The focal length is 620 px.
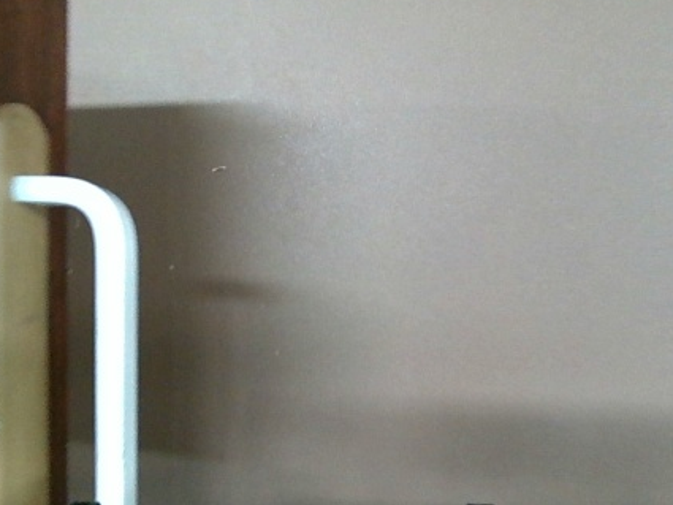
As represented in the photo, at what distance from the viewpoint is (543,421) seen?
0.295 meters

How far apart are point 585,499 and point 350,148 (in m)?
0.206

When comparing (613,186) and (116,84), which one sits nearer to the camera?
(613,186)

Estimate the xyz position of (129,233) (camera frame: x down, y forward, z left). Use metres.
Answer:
(-0.005, 0.173, 0.059)

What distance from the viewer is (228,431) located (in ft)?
1.019

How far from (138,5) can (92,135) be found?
0.070 metres

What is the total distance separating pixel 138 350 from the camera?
0.316 meters

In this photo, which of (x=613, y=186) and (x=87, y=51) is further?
(x=87, y=51)

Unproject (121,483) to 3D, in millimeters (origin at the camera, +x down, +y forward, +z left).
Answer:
(65, 168, 61)

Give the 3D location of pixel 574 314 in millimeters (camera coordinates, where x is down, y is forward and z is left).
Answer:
(30, 295, -114)

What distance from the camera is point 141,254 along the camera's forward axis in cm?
31.6

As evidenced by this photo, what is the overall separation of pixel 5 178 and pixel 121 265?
3.9cm

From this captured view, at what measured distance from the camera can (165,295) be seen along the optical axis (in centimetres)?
31.5

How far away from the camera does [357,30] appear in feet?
1.011

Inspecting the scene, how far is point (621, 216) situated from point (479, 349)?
92 millimetres

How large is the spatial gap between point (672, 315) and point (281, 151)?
8.05 inches

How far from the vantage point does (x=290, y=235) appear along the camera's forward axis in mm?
309

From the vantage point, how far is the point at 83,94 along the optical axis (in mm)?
321

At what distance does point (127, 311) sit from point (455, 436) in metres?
0.189

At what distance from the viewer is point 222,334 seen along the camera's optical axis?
31.2 cm
